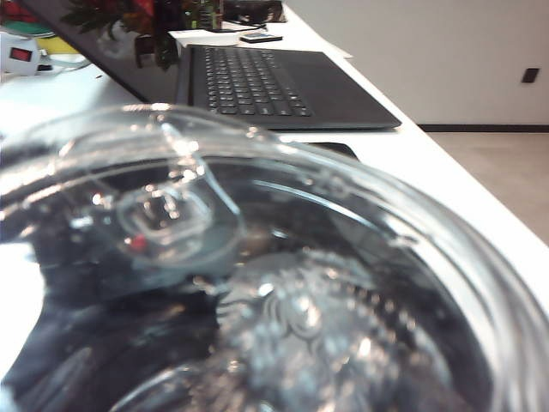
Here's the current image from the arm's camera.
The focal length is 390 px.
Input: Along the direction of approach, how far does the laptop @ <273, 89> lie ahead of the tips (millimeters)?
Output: That'd be 378 millimeters.
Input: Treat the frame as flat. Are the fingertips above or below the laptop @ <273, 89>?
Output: The fingertips appear below the laptop @ <273, 89> in the frame.
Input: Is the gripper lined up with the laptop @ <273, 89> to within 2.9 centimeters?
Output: yes
